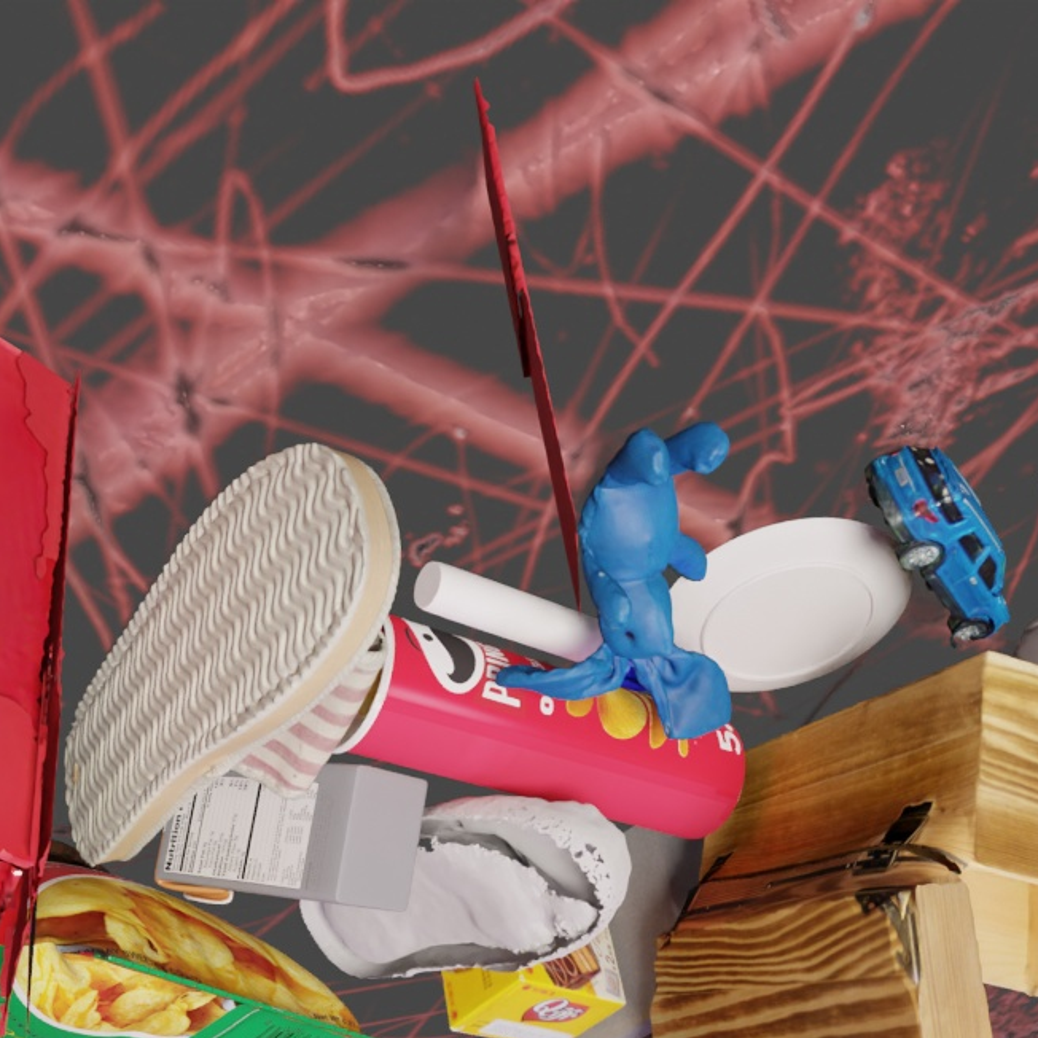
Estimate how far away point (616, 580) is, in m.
0.61
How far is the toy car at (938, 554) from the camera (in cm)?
68.7
